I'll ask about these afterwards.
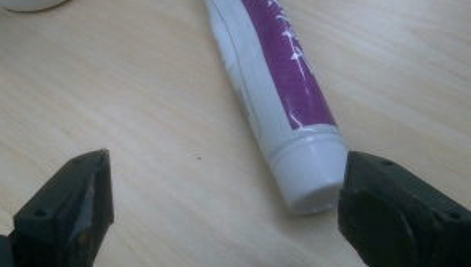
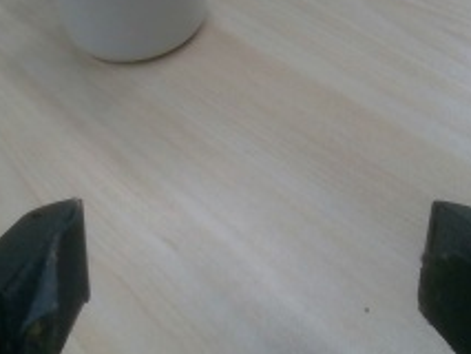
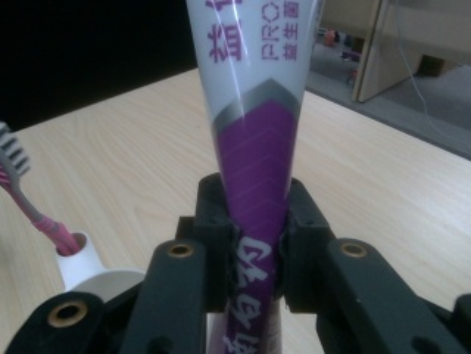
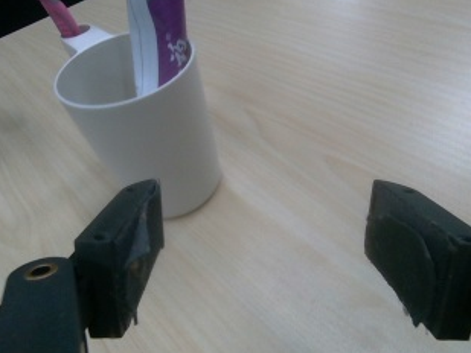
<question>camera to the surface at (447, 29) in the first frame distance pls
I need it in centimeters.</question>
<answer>About 20.4 centimetres</answer>
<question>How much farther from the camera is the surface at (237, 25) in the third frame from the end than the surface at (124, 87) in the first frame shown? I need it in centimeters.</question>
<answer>5.9 centimetres</answer>
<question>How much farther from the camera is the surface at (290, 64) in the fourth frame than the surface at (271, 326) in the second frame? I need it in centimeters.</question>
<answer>18.1 centimetres</answer>
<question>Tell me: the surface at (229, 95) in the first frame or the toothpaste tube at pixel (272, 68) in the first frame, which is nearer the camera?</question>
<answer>The toothpaste tube at pixel (272, 68) in the first frame</answer>
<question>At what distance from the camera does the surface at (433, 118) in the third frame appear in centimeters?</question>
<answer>About 175.2 centimetres</answer>
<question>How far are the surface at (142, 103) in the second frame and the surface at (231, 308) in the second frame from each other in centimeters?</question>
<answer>About 10.2 centimetres</answer>
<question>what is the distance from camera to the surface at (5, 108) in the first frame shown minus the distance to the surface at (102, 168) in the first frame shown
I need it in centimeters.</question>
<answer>About 8.3 centimetres</answer>
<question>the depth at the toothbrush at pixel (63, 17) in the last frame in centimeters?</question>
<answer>About 20.1 centimetres</answer>
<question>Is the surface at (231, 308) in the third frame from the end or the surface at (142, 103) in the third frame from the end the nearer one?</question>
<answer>The surface at (231, 308) in the third frame from the end</answer>
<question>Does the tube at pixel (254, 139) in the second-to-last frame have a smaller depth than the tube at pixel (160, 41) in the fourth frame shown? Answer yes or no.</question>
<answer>Yes</answer>
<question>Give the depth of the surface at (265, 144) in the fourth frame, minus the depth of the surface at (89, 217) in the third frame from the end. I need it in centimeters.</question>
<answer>8.4 centimetres</answer>
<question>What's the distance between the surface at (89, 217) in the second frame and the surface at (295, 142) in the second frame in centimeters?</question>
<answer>About 8.3 centimetres</answer>
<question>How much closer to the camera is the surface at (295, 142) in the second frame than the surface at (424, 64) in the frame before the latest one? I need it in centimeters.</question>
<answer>190.0 centimetres</answer>
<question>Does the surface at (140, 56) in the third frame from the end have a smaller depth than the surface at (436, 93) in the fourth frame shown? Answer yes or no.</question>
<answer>Yes</answer>
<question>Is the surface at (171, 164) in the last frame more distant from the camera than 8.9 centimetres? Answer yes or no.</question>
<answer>Yes</answer>
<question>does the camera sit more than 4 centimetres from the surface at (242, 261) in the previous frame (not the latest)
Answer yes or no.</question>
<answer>Yes</answer>
